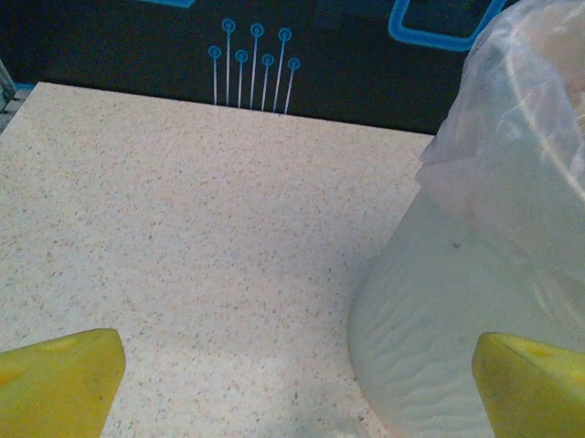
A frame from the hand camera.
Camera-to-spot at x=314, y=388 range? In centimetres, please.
about 34.5cm

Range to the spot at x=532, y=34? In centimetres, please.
about 19.0cm

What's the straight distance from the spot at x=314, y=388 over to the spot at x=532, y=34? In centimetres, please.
about 32.6cm

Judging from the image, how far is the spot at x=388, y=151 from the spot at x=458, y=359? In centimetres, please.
about 39.4cm

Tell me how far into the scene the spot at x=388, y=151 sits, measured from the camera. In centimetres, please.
about 55.3cm

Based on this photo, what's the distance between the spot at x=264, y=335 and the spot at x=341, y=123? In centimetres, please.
about 36.0cm

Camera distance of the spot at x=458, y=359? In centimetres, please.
about 21.0cm

